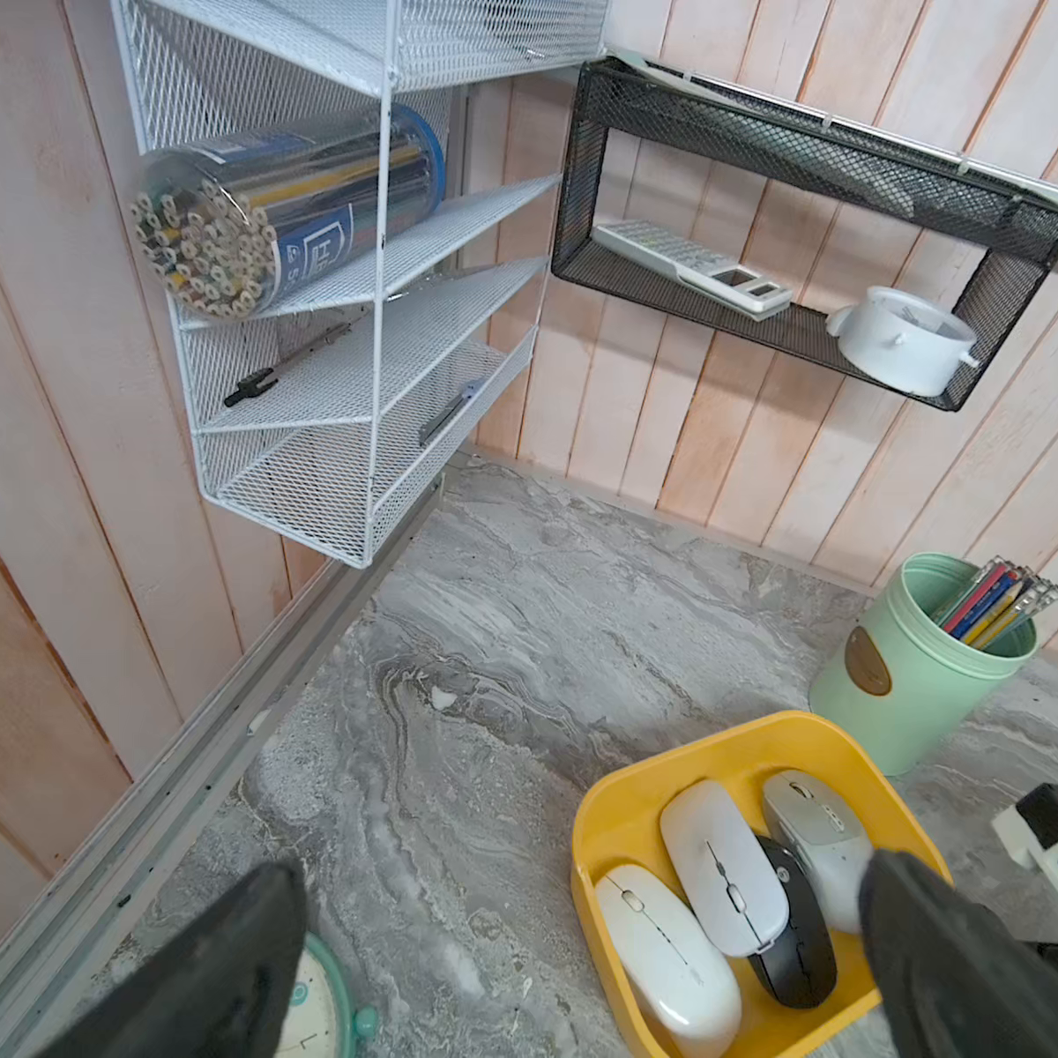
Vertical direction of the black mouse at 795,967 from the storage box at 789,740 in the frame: down
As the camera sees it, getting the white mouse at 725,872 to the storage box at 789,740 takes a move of 71 mm right, 50 mm up and 87 mm forward.
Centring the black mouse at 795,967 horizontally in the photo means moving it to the left.
